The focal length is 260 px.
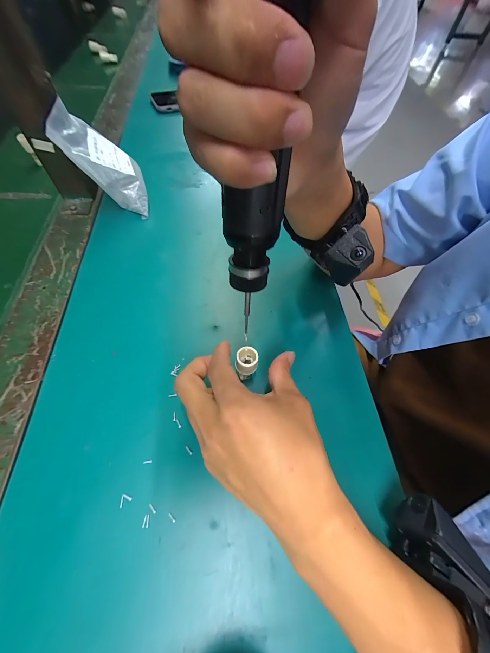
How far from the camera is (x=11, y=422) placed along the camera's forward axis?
214 mm

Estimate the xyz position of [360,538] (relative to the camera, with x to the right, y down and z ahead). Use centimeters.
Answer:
(6.1, 11.2, 13.6)

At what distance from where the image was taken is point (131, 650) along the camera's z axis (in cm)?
16.0

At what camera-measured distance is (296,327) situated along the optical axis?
1.000 feet

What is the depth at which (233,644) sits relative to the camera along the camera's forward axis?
16.5cm

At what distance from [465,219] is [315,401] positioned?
212 millimetres

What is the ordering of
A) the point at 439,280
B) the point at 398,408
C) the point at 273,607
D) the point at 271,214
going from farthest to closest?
the point at 398,408
the point at 439,280
the point at 273,607
the point at 271,214

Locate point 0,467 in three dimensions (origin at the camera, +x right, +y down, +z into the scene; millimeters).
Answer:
(-187, 108, 198)

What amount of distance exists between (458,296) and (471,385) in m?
0.085

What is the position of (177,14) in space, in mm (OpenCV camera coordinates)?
(-21, -97, 81)

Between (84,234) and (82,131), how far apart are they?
4.92 inches

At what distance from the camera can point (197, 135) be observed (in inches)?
4.14

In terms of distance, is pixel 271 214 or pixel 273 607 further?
pixel 273 607

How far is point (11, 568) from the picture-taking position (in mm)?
170

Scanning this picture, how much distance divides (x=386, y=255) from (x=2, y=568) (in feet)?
1.360

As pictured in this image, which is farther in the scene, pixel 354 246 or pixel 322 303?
pixel 322 303

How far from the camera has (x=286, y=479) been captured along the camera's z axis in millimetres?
143

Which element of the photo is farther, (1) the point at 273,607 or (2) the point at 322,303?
(2) the point at 322,303

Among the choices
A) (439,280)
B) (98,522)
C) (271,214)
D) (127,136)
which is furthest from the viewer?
(127,136)

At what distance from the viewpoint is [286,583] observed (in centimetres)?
17.7

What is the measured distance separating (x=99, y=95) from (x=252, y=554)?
88.0 centimetres

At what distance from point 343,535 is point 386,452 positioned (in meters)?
0.116

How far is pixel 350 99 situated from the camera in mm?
118
